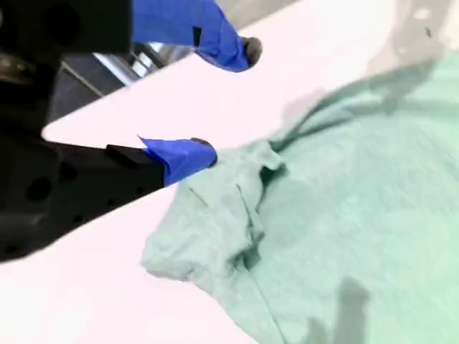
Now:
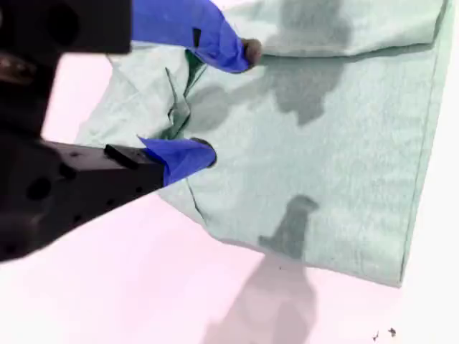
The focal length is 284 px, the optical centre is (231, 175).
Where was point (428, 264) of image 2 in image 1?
out of view
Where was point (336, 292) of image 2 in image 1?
out of view
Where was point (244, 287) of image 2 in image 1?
out of view
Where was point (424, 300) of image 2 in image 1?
out of view
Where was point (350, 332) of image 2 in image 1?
out of view
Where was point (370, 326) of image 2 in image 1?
out of view
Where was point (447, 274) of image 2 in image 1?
out of view
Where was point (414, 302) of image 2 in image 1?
out of view
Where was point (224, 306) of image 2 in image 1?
out of view
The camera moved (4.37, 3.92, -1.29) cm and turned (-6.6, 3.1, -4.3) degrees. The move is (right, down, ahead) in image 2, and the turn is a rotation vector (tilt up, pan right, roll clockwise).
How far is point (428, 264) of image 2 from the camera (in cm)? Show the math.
In image 1: out of view, so can't triangulate
Depth ≈ 10.8 cm
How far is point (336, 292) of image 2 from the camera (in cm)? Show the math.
In image 1: out of view, so can't triangulate
Depth ≈ 12.4 cm
